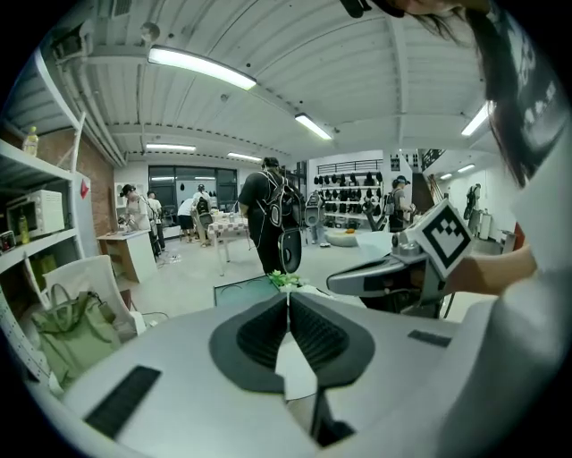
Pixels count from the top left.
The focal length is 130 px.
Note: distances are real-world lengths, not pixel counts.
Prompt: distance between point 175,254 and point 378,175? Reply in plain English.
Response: approx 5.11 m

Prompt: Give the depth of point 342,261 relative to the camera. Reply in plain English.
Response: It's about 2.17 m away.

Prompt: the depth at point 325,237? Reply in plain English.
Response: Roughly 2.99 m from the viewpoint.

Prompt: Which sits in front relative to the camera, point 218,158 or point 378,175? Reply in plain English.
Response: Point 378,175, by the look of it.

